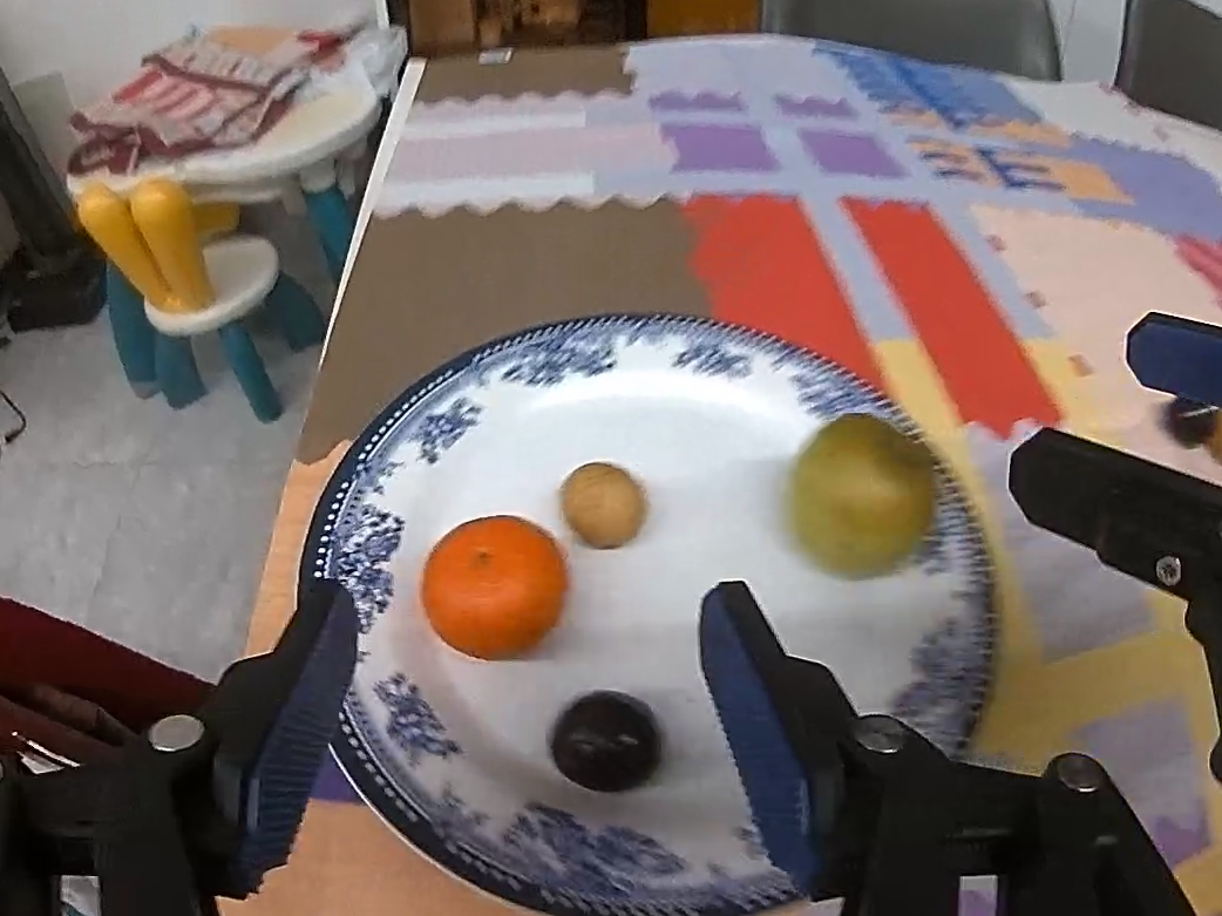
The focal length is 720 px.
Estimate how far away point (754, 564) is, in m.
0.21
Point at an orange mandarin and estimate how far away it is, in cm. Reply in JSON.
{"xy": [496, 585], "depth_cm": 18.1}
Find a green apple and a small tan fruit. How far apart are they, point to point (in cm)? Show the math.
Green apple: pixel (862, 495), depth: about 18.5 cm
Small tan fruit: pixel (604, 503), depth: about 21.3 cm
Gap in the image plane: about 7.1 cm
Depth gap = 21.3 - 18.5 = 2.8 cm
Total distance = sqrt(gap in the image plane^2 + depth gap^2) = sqrt(7.1^2 + 2.8^2) = 7.6 cm
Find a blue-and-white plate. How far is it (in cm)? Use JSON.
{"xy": [420, 425], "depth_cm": 25.2}
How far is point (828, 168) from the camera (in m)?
0.39
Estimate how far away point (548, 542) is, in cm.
19.3
